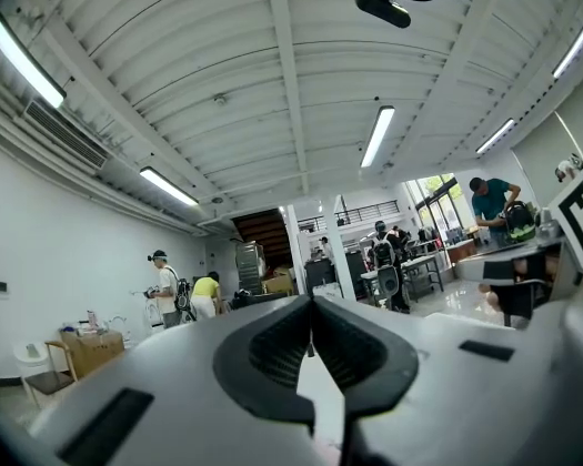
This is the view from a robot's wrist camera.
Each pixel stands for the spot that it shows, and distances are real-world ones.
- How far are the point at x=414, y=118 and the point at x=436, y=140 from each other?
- 3.8 feet
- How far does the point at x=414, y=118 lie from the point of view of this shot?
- 5.9 feet
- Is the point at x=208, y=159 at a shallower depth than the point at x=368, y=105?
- no
